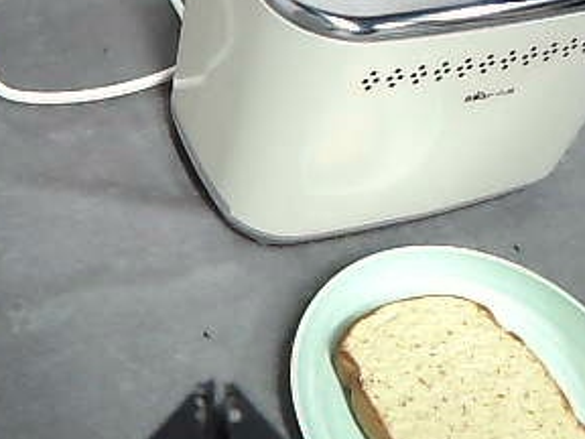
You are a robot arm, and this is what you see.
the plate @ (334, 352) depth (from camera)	50.7 centimeters
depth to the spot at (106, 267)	52.4 centimeters
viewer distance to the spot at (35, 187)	54.9 centimeters
